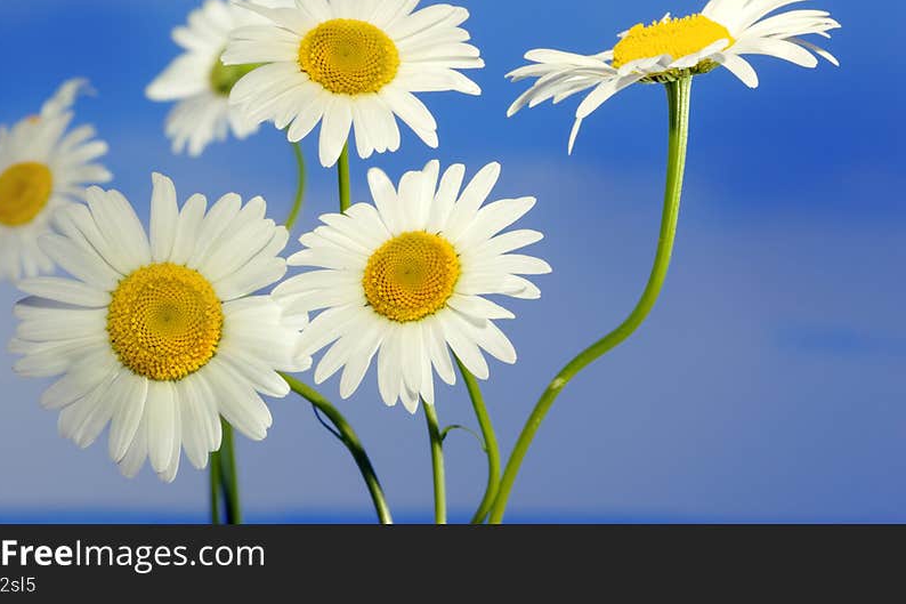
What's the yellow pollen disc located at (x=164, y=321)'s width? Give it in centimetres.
around 2 cm
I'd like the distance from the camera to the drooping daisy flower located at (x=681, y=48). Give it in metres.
around 0.30 m
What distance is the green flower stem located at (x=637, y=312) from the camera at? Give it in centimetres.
around 28 cm
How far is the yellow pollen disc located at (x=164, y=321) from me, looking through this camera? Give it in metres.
around 0.28 m
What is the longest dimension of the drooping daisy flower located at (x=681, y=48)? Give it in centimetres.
around 5 cm
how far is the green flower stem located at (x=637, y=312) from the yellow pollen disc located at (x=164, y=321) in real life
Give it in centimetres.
around 7 cm
